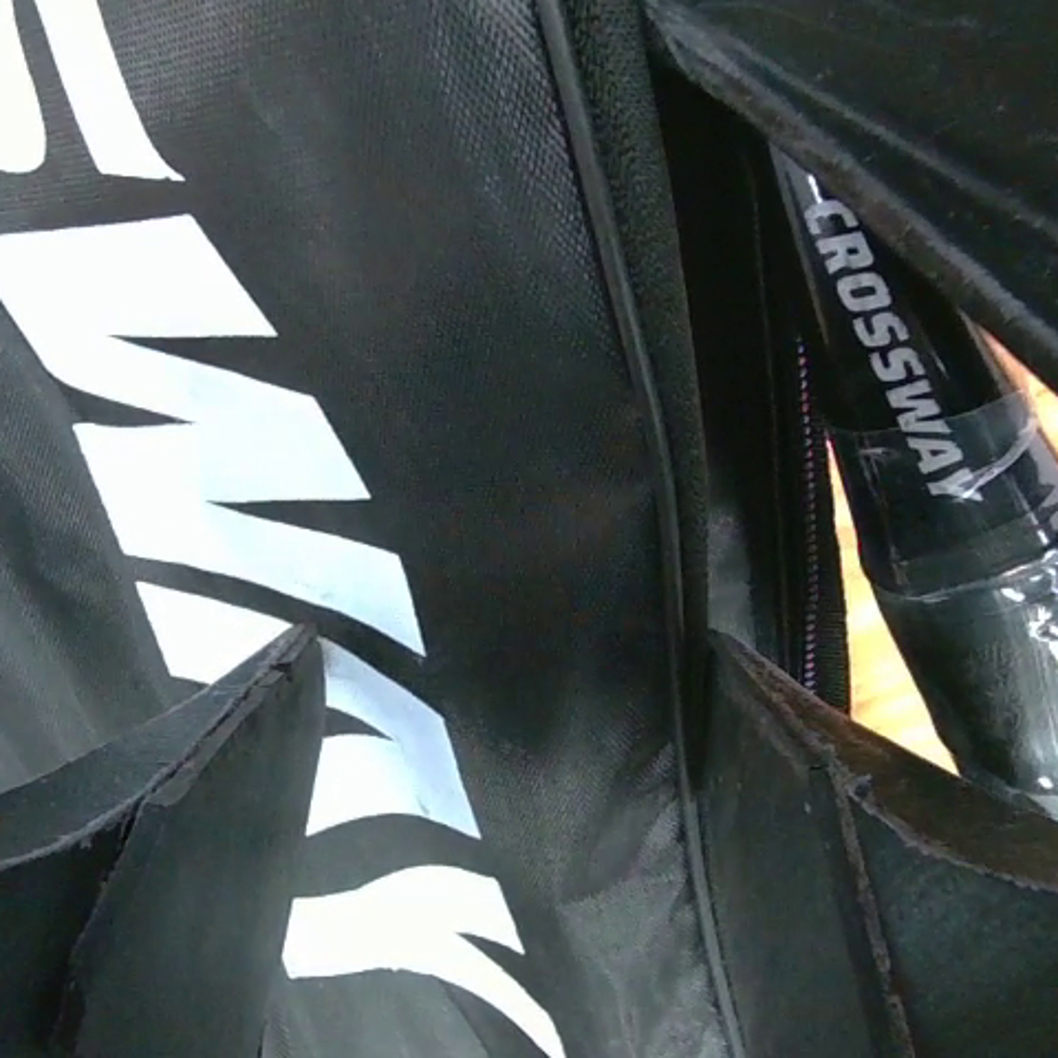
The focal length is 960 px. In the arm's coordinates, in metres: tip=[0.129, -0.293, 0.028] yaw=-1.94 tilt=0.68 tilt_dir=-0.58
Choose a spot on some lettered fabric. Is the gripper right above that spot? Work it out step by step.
Lettered fabric: pixel (294, 331)
Going straight down, the gripper lands at: (508, 649)
Error right in the image: about -0.031 m
Error up in the image: about 0.049 m
Image right, in the arm's axes = (cos(yaw), sin(yaw)) = (cos(-1.94), sin(-1.94)) = (-0.361, -0.933)
Image up, in the arm's axes = (-sin(yaw), cos(yaw)) = (0.933, -0.361)
Move = error right * image right + error up * image up = -0.031 * (-0.361, -0.933) + 0.049 * (0.933, -0.361) = (0.057, 0.011) m
New position = tip + move = (0.129, -0.293) + (0.057, 0.011) = (0.186, -0.282) m
Distance to move = sqrt(0.057^2 + 0.011^2) = 0.058 m
Lined up (within 0.02 m)? 0.058 >= 0.02, so no
